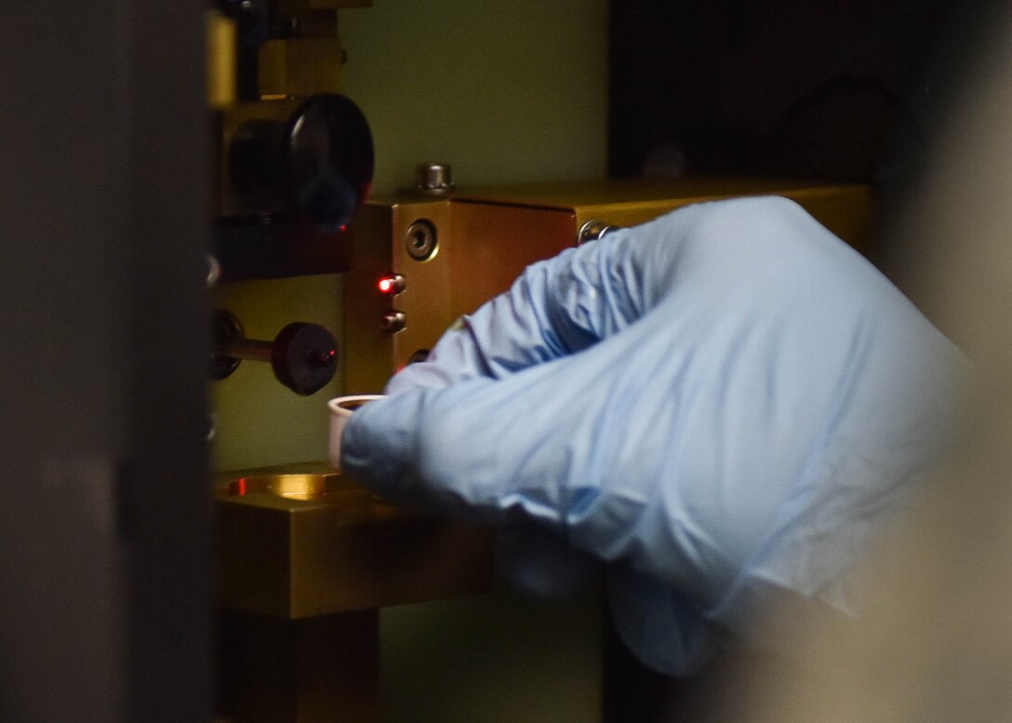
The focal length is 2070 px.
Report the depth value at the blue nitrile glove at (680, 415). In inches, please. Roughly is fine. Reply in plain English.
About 18in.
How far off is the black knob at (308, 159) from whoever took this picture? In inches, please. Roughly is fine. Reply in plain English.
Approximately 20in.
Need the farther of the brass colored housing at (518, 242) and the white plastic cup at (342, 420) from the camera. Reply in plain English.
The farther one is the brass colored housing.
